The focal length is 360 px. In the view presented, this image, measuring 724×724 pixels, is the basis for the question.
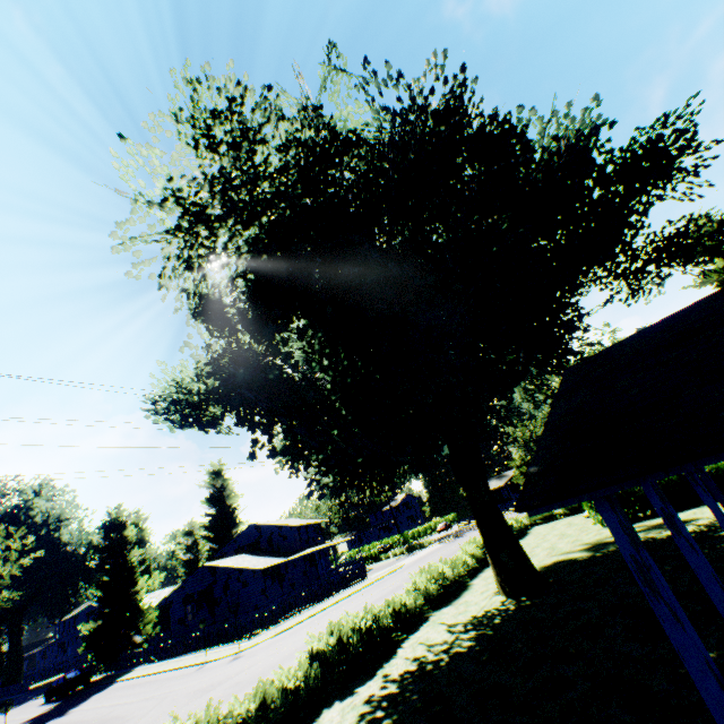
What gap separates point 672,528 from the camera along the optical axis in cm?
537

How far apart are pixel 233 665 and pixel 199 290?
2043 cm

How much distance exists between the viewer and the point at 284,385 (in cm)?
1253

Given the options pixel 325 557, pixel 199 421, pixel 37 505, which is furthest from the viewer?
pixel 37 505

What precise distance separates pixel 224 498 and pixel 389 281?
65894 mm

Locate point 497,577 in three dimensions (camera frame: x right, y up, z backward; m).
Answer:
(5.72, -9.11, -15.30)

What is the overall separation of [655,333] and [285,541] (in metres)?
49.0

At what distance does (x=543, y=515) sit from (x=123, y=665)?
43.0 metres

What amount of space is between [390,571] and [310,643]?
27.1 metres

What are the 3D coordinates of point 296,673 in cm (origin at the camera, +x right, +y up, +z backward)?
(-197, -943, -1095)

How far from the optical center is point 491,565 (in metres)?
15.7

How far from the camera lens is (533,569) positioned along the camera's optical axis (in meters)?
14.9

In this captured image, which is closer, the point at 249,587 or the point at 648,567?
the point at 648,567

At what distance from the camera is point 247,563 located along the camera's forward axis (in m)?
38.2

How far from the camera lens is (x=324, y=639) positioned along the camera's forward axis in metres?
12.3

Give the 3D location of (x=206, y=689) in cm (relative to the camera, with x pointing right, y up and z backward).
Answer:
(-732, -1542, -1705)

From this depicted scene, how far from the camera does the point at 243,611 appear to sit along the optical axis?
1410 inches

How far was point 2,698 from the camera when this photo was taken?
167 ft

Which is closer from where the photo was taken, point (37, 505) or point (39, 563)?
point (39, 563)

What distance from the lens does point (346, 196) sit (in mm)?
16094

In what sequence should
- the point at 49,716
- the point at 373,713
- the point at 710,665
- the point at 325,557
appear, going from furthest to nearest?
the point at 325,557
the point at 49,716
the point at 373,713
the point at 710,665

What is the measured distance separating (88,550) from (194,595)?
115 feet

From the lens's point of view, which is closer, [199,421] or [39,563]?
[199,421]
